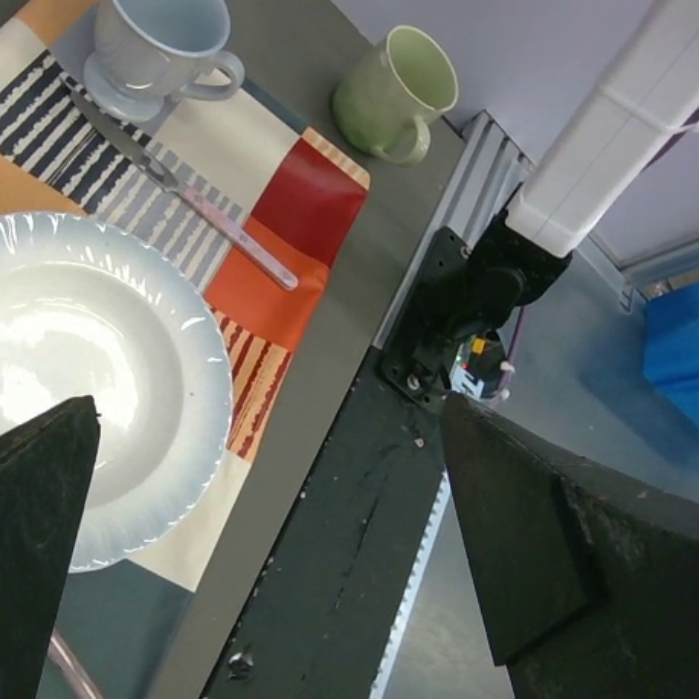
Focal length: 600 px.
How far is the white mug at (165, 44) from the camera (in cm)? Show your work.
Physical span ~ 9.0 cm
Edges: (95, 44), (225, 44)
Span in pixels = 225 - 95 = 130 px
Distance = focal length * physical span / span in pixels = 600 * 9.0 / 130 = 41.5 cm
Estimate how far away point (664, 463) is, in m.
0.699
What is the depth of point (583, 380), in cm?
66.7
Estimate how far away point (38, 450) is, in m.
0.113
